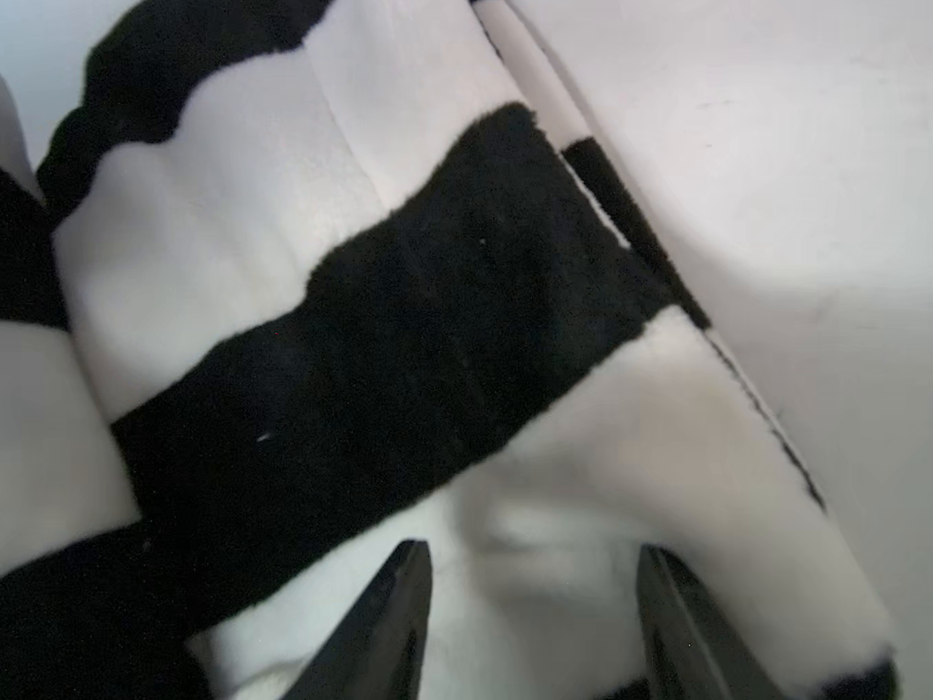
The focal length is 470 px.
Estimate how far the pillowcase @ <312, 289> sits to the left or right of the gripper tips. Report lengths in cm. 6.4 to the left
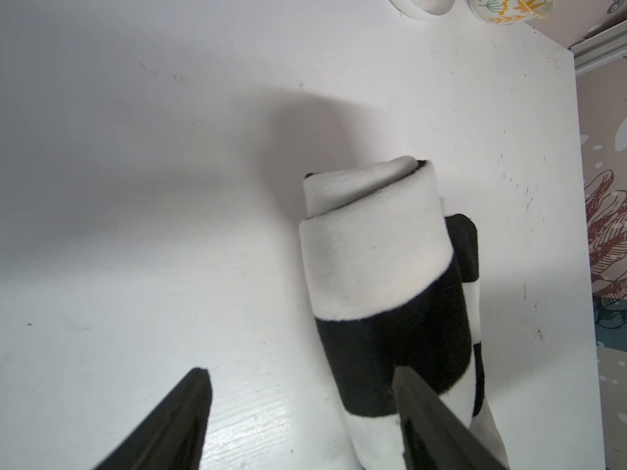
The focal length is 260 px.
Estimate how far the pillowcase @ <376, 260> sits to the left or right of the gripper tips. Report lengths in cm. 3.6 to the right
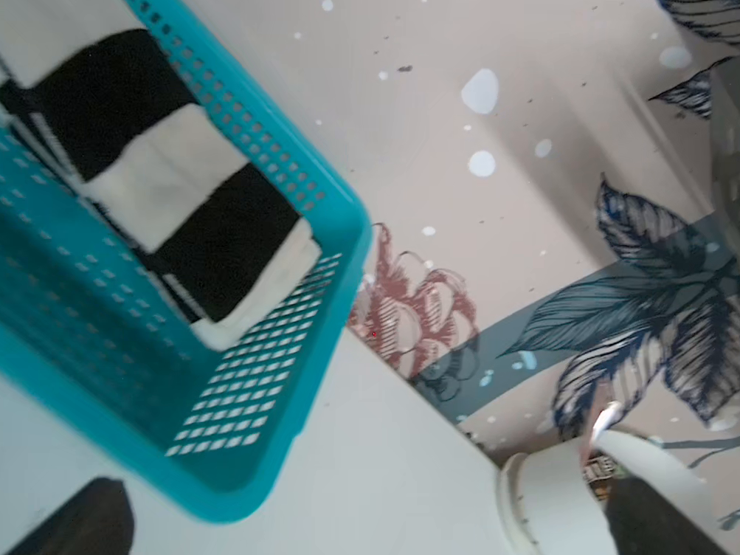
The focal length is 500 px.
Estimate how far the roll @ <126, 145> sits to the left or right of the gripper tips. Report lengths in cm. 15.2 to the left
